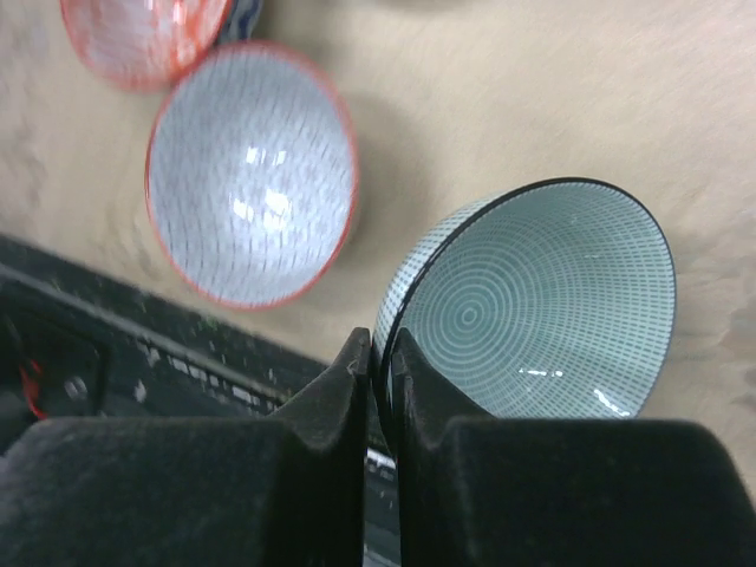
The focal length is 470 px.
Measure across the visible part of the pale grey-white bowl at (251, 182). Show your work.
Actual size: about 11.8 cm
Edge pixels: (251, 41), (251, 308)
Size in pixels = 308 - 41 = 267 px
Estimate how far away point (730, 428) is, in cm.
19.9
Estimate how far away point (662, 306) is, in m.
0.17
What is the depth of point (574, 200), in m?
0.15
